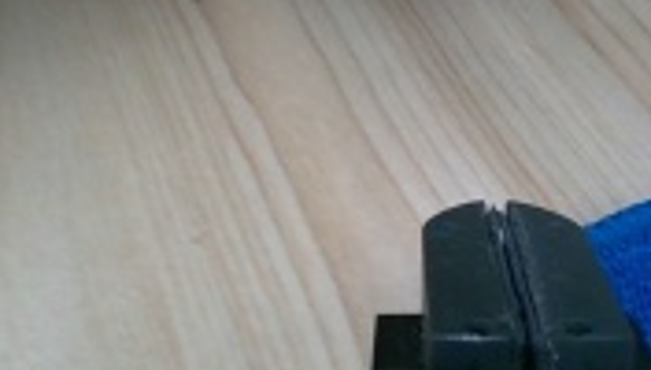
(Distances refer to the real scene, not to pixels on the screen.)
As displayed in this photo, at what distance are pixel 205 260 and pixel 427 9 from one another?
0.07 meters

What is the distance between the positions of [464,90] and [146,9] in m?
0.08

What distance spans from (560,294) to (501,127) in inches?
2.96

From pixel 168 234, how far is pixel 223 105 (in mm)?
32

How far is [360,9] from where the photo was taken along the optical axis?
0.18 meters

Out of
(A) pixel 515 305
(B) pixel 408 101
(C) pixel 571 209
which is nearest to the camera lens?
(A) pixel 515 305

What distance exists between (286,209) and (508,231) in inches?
2.31

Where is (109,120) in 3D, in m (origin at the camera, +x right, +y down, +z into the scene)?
(-0.045, -0.014, 0.179)

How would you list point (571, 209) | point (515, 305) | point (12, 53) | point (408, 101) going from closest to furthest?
point (515, 305)
point (571, 209)
point (408, 101)
point (12, 53)

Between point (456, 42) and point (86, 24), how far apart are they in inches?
3.47

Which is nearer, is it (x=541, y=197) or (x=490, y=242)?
(x=490, y=242)

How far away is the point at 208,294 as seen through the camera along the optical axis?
149mm

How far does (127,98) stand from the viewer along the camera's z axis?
0.18 meters

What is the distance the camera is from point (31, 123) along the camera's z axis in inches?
7.22

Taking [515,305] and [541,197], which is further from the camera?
[541,197]

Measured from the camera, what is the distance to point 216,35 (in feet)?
0.61

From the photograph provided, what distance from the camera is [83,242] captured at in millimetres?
162

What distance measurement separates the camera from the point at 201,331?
0.475 feet

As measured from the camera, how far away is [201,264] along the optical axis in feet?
0.50

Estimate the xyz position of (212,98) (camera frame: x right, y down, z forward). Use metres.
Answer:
(-0.023, -0.018, 0.176)

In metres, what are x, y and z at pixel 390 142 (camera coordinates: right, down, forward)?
(0.013, -0.008, 0.158)

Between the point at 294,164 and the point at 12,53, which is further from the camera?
the point at 12,53

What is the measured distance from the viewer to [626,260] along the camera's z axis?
0.435 feet
